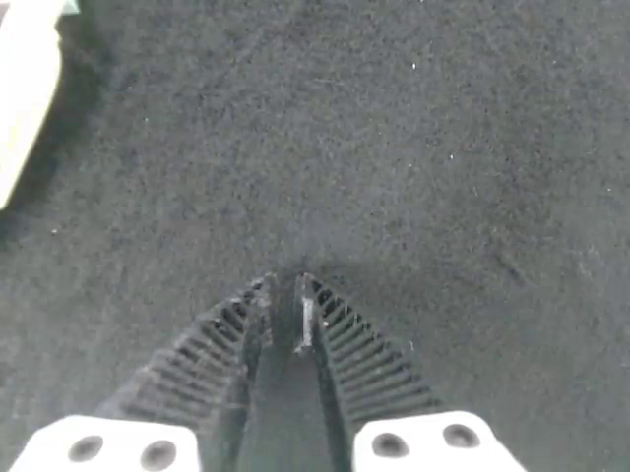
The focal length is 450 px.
Give me the depth of the counter located at (x=444, y=147).
A) 18.2 inches B) 10.6 inches C) 6.2 inches D) 3.6 inches
C) 6.2 inches
dist the counter located at (x=444, y=147) to the spot at (x=453, y=337)?
A) 2.6 inches B) 1.4 inches C) 4.9 inches
A) 2.6 inches
does the camera sit more than 8 inches from the spot at (x=560, y=367)
A) No B) Yes
A) No
Compute the depth of the spot at (x=528, y=394) in camera coordinates.
A) 6.2 inches B) 1.7 inches C) 2.6 inches D) 4.0 inches
A) 6.2 inches
Checking: how far is the spot at (x=315, y=87) from the spot at (x=528, y=394)?
A) 5.1 inches B) 9.2 inches C) 16.7 inches D) 2.8 inches
A) 5.1 inches
How far away does the spot at (x=539, y=114) sit from the point where this was shot?
A) 2.9 inches B) 2.0 inches C) 4.3 inches D) 6.3 inches
D) 6.3 inches
How far do you reckon the spot at (x=560, y=367) is from the spot at (x=539, y=114)?
A) 1.9 inches B) 3.6 inches
B) 3.6 inches
